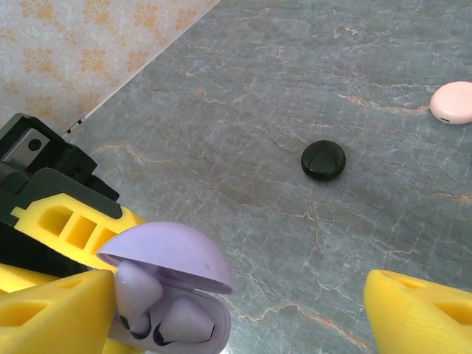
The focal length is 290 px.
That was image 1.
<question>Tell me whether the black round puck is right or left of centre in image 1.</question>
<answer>right</answer>
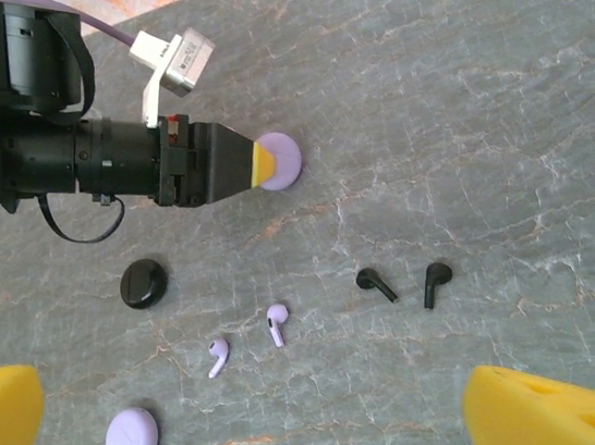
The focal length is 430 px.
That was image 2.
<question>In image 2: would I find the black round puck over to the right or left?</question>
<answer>left</answer>
